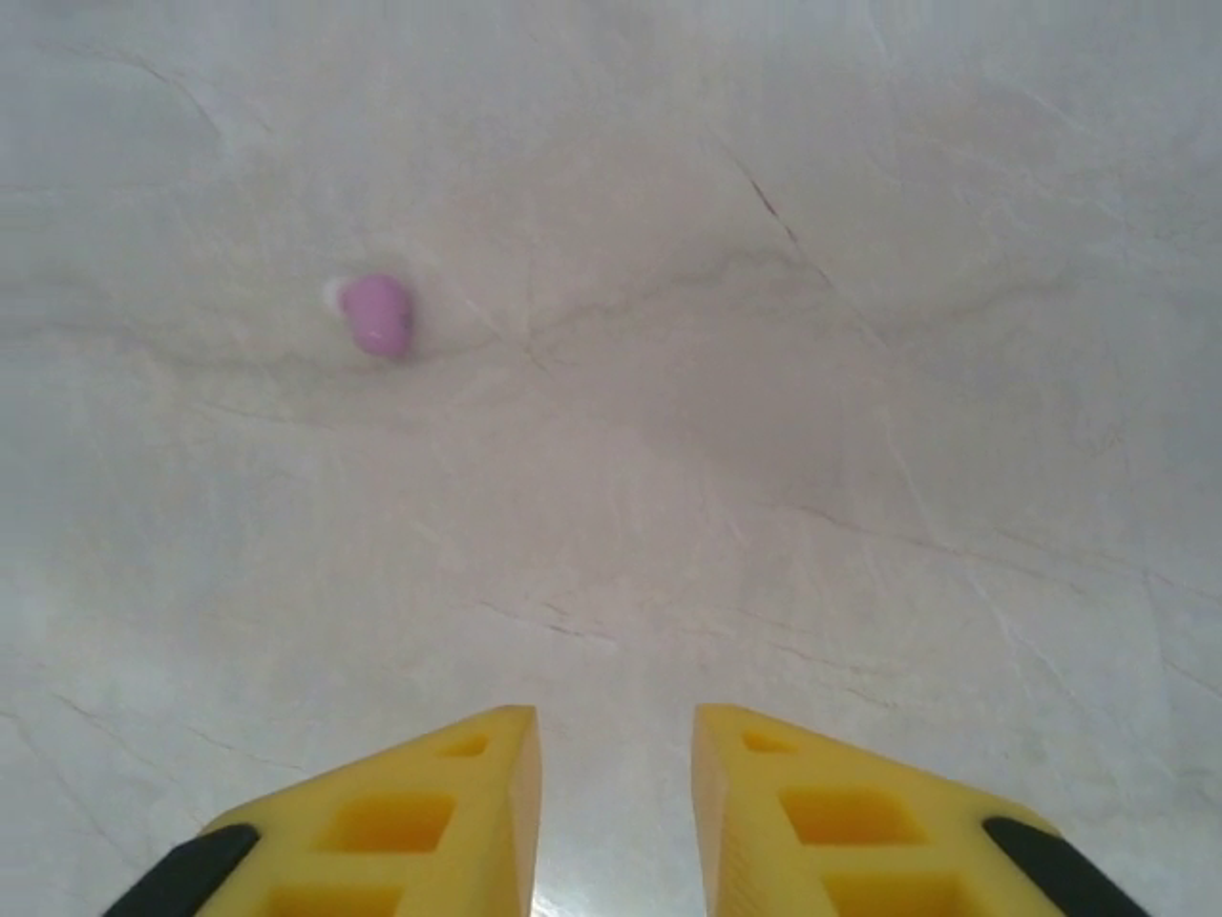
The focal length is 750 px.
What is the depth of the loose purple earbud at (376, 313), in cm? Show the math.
True span ≈ 2.3 cm
Edge pixels: (376, 274), (376, 356)
Apparent span = 356 - 274 = 82 px
Distance = focal length × true span / apparent span = 750 × 2.3 / 82 = 21.0 cm
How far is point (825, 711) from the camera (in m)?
0.169
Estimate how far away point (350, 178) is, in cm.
20.9
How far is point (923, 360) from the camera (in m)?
0.170
